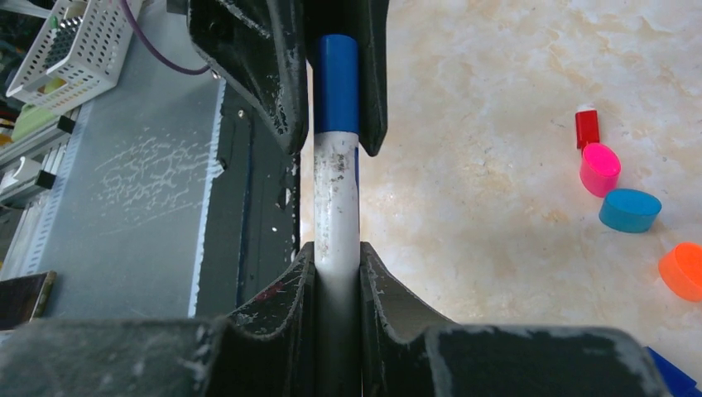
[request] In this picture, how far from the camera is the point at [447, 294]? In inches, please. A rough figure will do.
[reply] 10 inches.
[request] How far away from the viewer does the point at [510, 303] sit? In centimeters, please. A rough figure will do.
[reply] 23 centimeters.
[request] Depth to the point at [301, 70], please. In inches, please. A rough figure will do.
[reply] 4 inches.
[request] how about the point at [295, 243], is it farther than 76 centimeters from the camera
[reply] No.
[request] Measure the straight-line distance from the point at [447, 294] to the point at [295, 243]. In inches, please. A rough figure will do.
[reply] 6 inches.
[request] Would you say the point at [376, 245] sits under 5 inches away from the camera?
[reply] No.
